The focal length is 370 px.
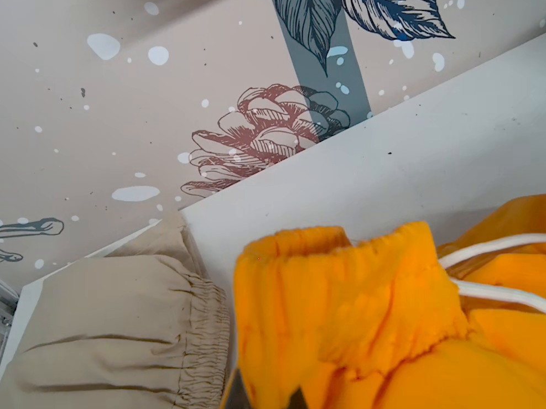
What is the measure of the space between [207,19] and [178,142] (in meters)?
0.162

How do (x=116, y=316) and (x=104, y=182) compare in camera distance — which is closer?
(x=116, y=316)

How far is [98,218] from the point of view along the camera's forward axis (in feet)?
1.829

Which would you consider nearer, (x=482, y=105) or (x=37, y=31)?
(x=37, y=31)

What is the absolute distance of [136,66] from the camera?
43.9cm

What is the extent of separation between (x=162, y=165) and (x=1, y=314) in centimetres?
33.7

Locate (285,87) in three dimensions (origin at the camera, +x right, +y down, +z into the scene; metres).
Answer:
(0.016, -0.153, 0.506)

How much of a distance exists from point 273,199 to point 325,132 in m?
0.134

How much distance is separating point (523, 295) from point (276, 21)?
38.2 centimetres

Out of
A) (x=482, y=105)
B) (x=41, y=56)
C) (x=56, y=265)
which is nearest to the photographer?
(x=41, y=56)

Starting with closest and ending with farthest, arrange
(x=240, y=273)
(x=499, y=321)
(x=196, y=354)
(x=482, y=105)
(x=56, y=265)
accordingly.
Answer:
(x=240, y=273), (x=499, y=321), (x=196, y=354), (x=482, y=105), (x=56, y=265)

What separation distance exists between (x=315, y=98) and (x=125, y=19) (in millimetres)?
265

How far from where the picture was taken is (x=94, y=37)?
1.337 ft

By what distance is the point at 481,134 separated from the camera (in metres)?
0.460

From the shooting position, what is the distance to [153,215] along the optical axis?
57.9 cm

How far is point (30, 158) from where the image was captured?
0.473 m

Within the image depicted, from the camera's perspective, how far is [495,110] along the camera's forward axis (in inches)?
18.69

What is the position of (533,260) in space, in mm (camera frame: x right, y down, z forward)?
(144, 28, 215)

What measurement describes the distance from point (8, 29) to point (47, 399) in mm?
352

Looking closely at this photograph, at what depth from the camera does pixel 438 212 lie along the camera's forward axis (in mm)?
415

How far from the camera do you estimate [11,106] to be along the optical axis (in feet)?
1.406

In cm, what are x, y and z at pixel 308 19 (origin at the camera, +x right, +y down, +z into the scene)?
(4.4, -22.1, 45.8)

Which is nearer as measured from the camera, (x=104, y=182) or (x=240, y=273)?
(x=240, y=273)
